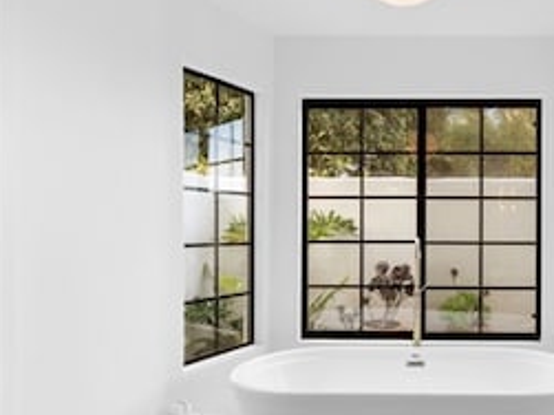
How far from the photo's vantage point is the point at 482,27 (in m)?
3.35

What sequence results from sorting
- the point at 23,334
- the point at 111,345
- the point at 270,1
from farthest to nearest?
the point at 270,1 > the point at 111,345 > the point at 23,334

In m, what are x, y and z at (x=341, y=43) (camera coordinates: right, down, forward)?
(0.43, -1.02, 3.79)

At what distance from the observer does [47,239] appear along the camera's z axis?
88.2 inches

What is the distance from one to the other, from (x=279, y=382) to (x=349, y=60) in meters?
1.97

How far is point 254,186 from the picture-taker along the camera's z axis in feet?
12.5

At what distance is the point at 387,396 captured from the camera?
7.74 feet

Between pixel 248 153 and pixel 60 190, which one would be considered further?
pixel 248 153

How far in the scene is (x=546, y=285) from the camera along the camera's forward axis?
3.36m

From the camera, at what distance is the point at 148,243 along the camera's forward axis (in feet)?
9.50

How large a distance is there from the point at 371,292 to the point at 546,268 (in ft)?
3.65

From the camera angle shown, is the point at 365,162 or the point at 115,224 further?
the point at 365,162

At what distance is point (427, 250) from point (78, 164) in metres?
2.13

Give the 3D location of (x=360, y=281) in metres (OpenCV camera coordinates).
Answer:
(0.55, 0.47, 3.80)

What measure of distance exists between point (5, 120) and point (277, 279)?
207 cm

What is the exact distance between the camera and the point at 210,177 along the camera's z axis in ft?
11.6

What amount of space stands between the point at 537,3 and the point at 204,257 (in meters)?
2.26

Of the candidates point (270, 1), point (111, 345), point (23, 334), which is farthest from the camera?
point (270, 1)

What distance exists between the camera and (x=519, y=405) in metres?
2.22

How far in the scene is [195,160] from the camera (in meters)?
3.45

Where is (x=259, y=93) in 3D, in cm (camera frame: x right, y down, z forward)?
(-6, -69, 381)

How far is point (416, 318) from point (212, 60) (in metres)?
1.79

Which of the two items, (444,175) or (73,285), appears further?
(444,175)
